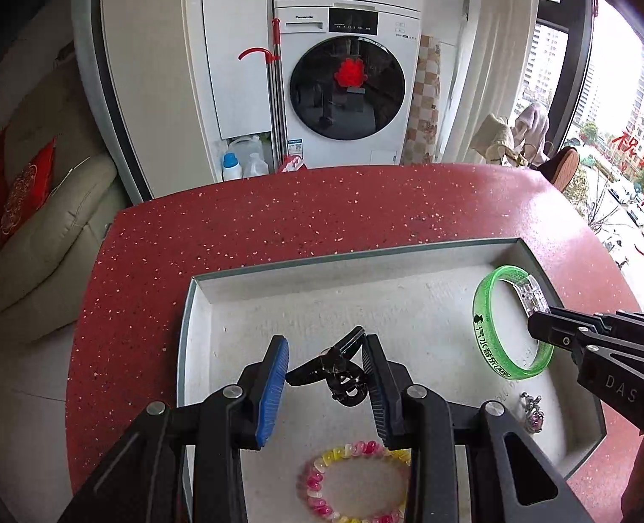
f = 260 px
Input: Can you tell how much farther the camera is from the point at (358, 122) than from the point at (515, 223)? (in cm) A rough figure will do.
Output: 77
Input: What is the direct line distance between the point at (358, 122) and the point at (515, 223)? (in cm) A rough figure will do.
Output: 96
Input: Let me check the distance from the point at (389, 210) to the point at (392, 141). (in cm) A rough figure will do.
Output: 106
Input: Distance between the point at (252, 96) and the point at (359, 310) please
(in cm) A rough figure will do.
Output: 105
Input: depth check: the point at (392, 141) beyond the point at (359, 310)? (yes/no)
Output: yes
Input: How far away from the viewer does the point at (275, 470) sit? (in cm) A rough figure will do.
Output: 12
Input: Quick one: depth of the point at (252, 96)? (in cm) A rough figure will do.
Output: 89
